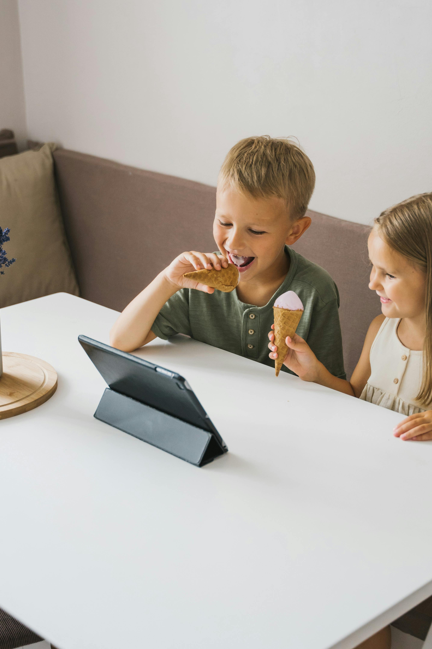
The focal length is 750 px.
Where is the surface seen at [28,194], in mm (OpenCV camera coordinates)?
(-658, -456, 2622)

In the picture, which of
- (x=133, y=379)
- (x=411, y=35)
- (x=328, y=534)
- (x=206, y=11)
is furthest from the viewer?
(x=206, y=11)

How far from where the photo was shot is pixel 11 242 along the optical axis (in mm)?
2559

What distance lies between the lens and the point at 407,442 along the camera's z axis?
1199mm

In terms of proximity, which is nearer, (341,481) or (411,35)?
(341,481)

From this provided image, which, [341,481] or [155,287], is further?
[155,287]

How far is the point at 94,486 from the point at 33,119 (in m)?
2.27

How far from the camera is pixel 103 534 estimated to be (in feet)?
3.10

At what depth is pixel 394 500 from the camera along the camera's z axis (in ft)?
3.40

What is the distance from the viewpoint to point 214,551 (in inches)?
36.1

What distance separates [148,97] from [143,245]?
51 cm

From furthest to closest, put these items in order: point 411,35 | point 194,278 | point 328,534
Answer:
point 411,35, point 194,278, point 328,534

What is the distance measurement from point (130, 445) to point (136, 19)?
1773mm

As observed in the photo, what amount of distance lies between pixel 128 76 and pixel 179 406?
1735 mm

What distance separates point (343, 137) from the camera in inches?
80.5

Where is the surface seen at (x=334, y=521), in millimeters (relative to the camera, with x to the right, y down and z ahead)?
(156, 260, 984)

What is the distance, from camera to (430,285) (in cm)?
143

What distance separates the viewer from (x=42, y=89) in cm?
291

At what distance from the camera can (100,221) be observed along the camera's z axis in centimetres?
263

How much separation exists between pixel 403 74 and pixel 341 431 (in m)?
1.07

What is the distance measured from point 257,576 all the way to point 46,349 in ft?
2.57

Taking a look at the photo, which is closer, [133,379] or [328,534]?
[328,534]

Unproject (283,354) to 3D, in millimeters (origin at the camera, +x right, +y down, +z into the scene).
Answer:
(126, 56, 1391)
